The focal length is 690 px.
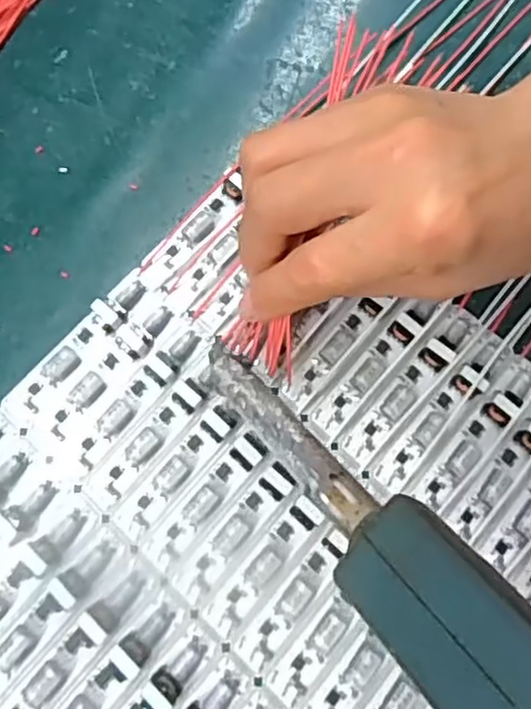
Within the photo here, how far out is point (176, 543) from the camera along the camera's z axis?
26.2 cm

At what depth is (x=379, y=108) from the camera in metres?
0.209

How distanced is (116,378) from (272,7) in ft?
0.606

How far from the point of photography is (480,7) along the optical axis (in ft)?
0.995

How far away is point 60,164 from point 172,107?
0.056 meters

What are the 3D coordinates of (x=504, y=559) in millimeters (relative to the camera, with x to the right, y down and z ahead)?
(85, 70, 263)

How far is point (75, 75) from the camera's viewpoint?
29.3 cm

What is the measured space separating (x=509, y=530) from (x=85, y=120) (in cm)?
23.7

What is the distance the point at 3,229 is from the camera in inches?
10.98

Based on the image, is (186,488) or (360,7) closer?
(186,488)

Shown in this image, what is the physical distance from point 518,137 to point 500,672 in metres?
0.149

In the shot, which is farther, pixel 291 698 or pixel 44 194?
pixel 44 194

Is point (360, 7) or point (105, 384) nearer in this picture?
point (105, 384)

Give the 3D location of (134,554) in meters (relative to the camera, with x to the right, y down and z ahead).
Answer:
(-0.047, 0.068, 0.260)

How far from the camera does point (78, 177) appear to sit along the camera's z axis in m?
0.285

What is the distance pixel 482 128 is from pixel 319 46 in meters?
0.120

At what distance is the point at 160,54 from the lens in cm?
29.5

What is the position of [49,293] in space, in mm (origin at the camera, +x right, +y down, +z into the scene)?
(-87, -26, 274)

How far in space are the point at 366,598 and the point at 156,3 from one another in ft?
0.876

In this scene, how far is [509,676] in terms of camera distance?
14.6cm

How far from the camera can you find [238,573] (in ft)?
0.852
